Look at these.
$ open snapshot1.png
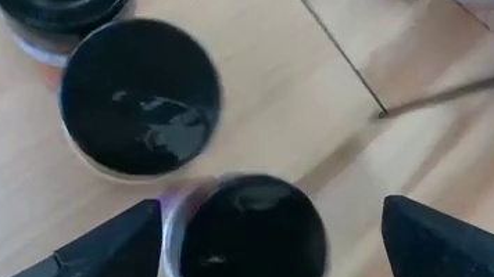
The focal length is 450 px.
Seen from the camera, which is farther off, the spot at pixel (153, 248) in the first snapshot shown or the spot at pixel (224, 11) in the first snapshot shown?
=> Of the spot at pixel (153, 248) in the first snapshot shown and the spot at pixel (224, 11) in the first snapshot shown, the more remote from the camera is the spot at pixel (224, 11) in the first snapshot shown.
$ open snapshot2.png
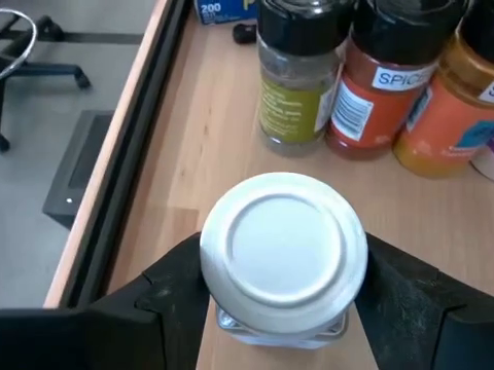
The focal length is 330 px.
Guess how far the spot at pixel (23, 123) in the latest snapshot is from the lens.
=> The spot at pixel (23, 123) in the latest snapshot lies at roughly 133.8 cm from the camera.
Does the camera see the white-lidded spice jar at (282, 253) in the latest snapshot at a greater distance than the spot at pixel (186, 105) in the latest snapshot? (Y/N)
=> N
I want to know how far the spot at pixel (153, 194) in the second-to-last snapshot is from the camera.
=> The estimated depth of the spot at pixel (153, 194) in the second-to-last snapshot from the camera is 22.9 cm.
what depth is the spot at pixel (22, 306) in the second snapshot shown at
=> The distance from the camera to the spot at pixel (22, 306) in the second snapshot shown is 100.6 cm.
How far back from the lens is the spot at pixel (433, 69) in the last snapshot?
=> Judging by eye, the spot at pixel (433, 69) in the last snapshot is 15.5 cm from the camera.
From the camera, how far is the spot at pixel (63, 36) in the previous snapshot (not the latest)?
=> Measured from the camera, the spot at pixel (63, 36) in the previous snapshot (not the latest) is 12.8 cm away.
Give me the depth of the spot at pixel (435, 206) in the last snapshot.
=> The spot at pixel (435, 206) in the last snapshot appears at a camera distance of 20.2 cm.
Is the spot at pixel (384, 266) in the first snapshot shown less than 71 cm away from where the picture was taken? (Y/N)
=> Y
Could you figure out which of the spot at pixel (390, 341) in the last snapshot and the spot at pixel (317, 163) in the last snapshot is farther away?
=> Of the spot at pixel (390, 341) in the last snapshot and the spot at pixel (317, 163) in the last snapshot, the one with the larger depth is the spot at pixel (317, 163) in the last snapshot.
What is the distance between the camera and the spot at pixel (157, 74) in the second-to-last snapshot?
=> Measured from the camera, the spot at pixel (157, 74) in the second-to-last snapshot is 12.3 cm away.
